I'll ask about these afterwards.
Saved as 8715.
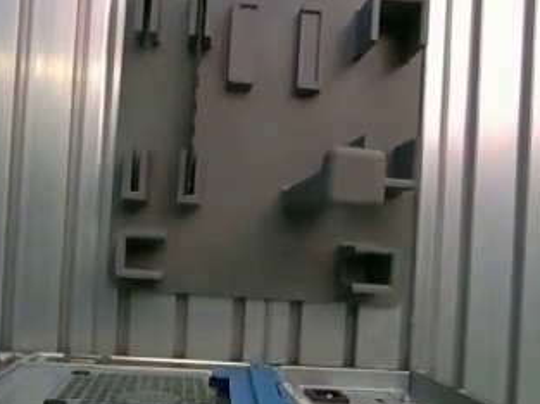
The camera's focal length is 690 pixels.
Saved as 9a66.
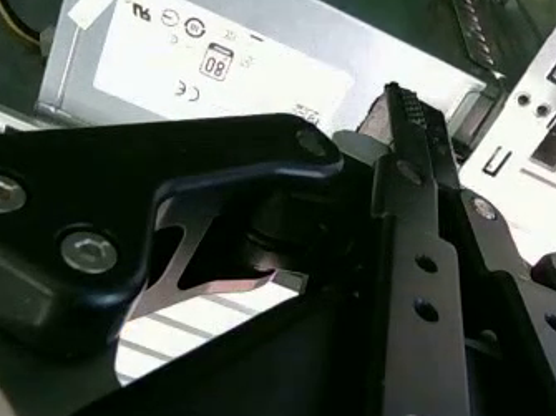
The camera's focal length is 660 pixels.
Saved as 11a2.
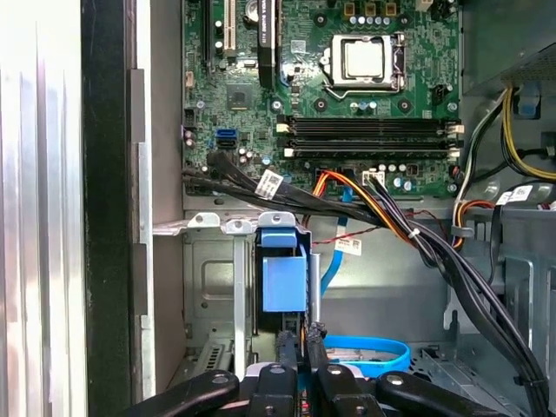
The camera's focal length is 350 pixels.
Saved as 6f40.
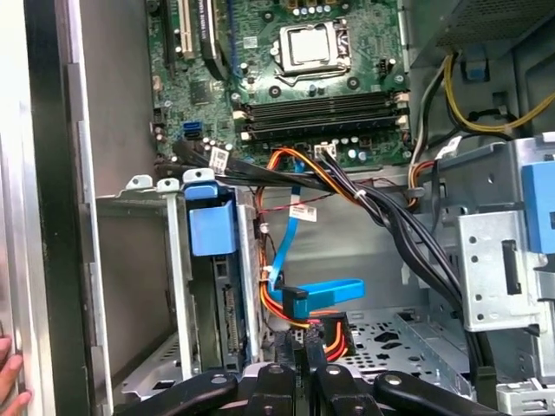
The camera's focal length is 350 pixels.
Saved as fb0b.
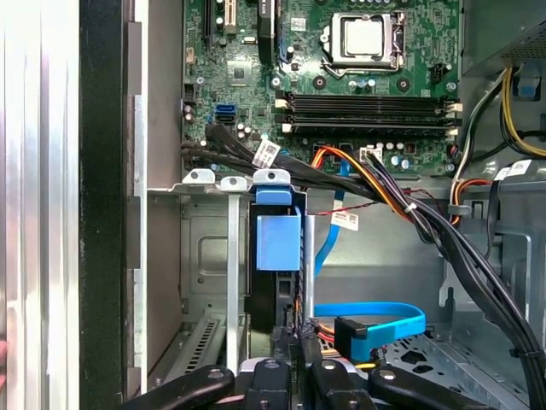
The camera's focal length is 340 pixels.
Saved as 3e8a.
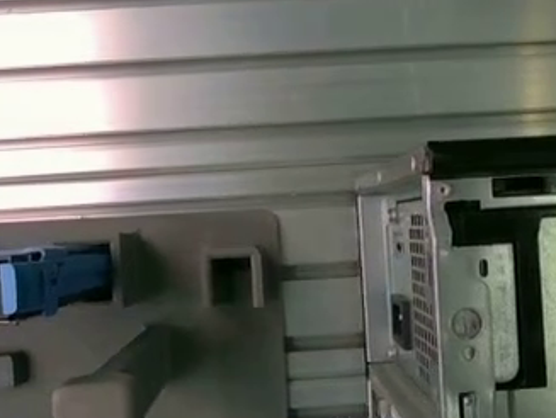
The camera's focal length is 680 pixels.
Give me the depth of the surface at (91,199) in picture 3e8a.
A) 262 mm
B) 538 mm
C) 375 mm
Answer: C) 375 mm
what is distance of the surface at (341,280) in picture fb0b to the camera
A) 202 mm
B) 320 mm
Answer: B) 320 mm
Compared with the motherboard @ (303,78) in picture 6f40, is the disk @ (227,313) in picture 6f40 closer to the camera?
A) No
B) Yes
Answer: B) Yes
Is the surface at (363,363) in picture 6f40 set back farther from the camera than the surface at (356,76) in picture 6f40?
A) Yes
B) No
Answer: B) No
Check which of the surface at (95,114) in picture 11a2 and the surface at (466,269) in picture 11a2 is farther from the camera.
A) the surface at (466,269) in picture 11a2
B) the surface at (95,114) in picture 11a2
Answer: A) the surface at (466,269) in picture 11a2
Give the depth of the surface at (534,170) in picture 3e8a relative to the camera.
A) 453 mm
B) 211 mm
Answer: B) 211 mm
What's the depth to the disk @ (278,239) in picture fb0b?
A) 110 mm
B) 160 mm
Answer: B) 160 mm
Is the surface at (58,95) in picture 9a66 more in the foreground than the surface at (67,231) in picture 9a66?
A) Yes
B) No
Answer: B) No
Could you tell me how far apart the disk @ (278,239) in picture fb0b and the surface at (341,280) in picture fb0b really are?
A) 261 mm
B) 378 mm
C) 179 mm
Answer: C) 179 mm
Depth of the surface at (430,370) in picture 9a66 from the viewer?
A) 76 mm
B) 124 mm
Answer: A) 76 mm
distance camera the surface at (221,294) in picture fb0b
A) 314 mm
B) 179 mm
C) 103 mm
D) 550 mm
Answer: A) 314 mm
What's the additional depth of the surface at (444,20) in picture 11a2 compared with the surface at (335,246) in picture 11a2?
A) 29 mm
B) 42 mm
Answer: B) 42 mm
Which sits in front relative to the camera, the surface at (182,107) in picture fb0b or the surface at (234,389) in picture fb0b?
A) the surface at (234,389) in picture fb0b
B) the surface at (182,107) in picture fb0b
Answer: A) the surface at (234,389) in picture fb0b
